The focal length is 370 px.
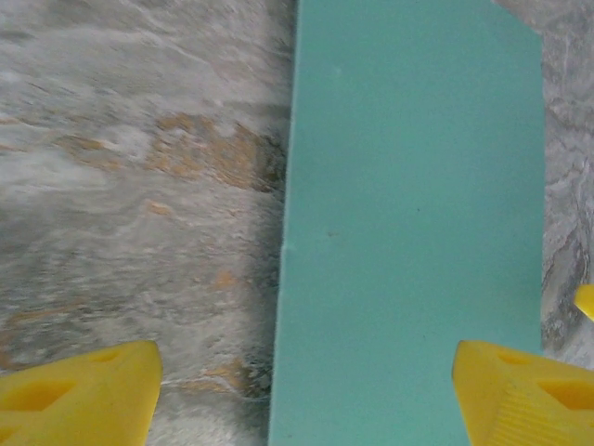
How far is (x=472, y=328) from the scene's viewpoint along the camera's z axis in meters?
0.23

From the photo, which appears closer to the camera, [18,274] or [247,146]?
[18,274]

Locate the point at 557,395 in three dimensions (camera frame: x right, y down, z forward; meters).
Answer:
(0.049, 0.033, 0.069)

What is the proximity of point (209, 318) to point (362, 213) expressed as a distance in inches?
3.63

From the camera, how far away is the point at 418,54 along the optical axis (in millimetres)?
219

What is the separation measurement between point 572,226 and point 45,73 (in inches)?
15.33

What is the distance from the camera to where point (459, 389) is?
0.09 m

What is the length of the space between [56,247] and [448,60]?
24.0cm

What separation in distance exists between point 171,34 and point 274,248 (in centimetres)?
9.8

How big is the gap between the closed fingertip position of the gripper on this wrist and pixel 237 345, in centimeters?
6.9

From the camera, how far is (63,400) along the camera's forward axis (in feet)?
0.21

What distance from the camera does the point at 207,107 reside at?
0.15m

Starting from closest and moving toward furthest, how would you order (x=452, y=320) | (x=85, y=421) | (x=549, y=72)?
(x=85, y=421) < (x=452, y=320) < (x=549, y=72)

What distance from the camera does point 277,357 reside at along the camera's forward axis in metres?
0.16

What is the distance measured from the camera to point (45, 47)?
0.12 metres

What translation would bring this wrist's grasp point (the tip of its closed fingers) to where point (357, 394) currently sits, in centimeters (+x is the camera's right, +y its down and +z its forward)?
(2.7, 5.1, 9.0)

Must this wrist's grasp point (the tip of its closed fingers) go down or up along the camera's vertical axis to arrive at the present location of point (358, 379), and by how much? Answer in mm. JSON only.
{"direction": "down", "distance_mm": 44}

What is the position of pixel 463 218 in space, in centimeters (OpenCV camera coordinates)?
(10.5, -0.3, 23.5)

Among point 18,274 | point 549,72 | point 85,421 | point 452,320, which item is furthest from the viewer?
point 549,72

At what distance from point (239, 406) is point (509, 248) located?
21.7 cm

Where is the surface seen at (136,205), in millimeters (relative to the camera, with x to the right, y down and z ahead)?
(-61, -7, 135)

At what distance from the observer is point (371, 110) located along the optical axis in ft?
0.65

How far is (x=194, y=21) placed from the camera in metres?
0.15

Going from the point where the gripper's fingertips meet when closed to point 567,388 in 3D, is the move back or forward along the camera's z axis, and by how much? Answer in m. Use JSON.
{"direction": "back", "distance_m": 0.024}

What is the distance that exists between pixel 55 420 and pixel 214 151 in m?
0.11

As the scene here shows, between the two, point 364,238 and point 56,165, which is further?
point 364,238

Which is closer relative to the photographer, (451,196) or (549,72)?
(451,196)
